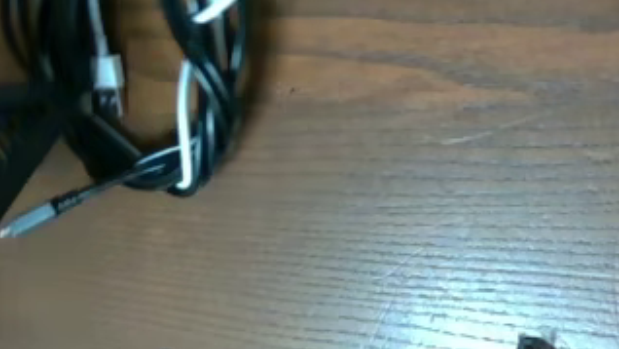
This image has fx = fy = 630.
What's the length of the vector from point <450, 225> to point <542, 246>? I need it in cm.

About 3.1 cm.

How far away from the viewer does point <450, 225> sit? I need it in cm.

About 21.9 cm.

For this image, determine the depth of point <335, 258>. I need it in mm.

About 243 mm.

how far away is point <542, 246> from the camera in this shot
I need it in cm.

About 20.5 cm.

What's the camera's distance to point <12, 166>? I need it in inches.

About 9.7 in.

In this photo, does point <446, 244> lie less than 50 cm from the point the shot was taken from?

Yes.

